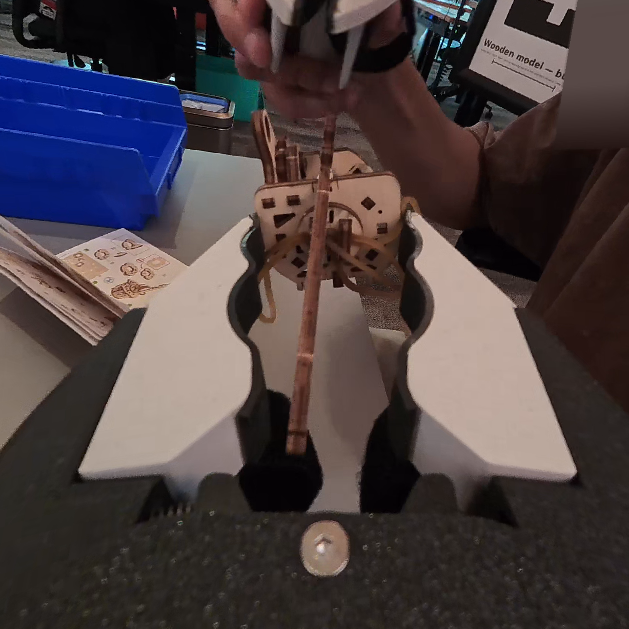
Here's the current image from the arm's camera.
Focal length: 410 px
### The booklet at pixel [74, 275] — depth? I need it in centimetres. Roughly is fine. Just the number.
30

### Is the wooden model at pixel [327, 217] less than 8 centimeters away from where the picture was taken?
No.

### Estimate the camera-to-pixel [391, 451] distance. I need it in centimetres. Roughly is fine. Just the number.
31

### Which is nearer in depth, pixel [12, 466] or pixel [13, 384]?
pixel [12, 466]

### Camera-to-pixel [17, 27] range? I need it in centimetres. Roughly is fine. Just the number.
162

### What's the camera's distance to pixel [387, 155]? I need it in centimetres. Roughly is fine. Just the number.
36

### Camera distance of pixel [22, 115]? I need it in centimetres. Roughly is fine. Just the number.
53

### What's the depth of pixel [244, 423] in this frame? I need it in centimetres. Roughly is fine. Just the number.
7

